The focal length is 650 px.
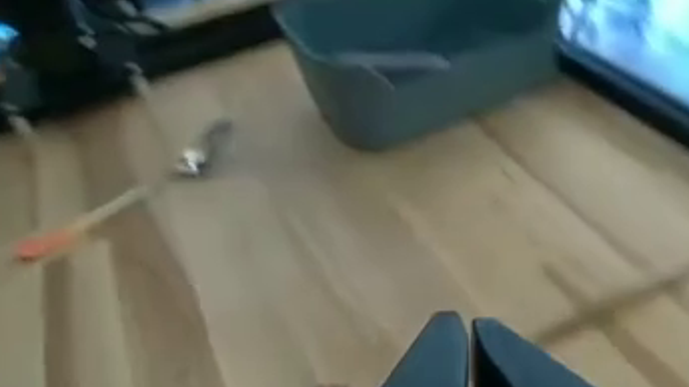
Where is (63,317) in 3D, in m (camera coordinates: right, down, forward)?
(-0.166, 0.074, 0.403)

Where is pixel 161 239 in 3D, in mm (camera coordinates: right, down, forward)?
(-120, 31, 445)

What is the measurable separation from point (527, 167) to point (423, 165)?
72mm

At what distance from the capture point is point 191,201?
47.3 cm

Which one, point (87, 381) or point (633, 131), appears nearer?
point (87, 381)

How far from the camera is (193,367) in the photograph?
34.9 cm

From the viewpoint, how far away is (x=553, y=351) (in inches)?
12.10

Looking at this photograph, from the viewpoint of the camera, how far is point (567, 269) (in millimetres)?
348

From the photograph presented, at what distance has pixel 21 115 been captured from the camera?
1.976 ft

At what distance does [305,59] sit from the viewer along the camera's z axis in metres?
0.458

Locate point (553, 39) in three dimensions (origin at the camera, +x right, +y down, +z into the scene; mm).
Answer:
(156, -115, 474)

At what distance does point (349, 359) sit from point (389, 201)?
0.420ft

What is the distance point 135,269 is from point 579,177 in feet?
0.954

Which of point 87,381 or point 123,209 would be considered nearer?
point 87,381

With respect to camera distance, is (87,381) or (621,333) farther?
(87,381)

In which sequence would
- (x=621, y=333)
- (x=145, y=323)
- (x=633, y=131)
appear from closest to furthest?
(x=621, y=333) < (x=145, y=323) < (x=633, y=131)

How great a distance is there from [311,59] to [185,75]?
243 millimetres

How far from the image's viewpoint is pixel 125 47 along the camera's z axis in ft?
2.109

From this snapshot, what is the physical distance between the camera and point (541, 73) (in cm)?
48.9

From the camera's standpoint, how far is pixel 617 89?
1.498 ft

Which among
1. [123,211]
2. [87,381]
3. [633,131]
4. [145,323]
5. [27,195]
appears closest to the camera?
[87,381]

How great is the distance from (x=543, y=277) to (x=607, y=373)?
70 mm

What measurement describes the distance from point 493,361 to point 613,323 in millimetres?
262
